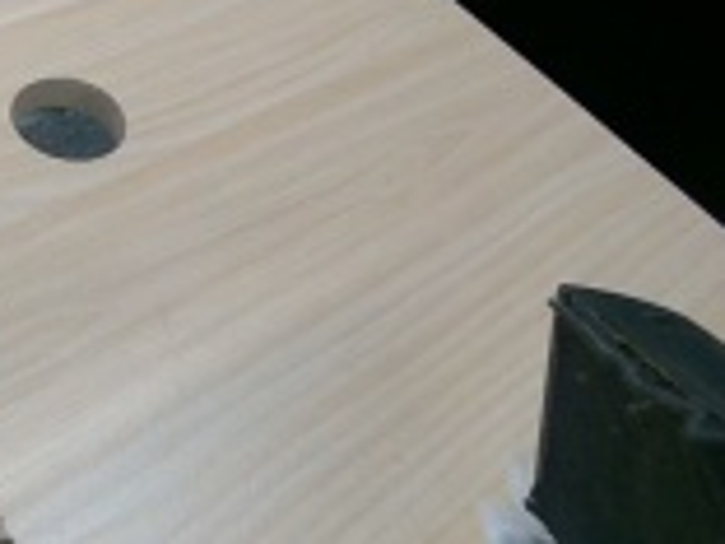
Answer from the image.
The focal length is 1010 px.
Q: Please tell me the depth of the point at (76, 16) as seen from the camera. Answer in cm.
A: That's 46 centimetres.
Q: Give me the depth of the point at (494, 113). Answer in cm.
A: Around 52 centimetres.
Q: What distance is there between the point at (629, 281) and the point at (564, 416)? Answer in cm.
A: That's roughly 40 centimetres.
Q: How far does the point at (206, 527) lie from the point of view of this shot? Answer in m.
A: Somewhere near 0.33 metres.
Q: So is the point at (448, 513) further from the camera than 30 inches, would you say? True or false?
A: false
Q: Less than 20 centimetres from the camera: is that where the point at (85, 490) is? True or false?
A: false
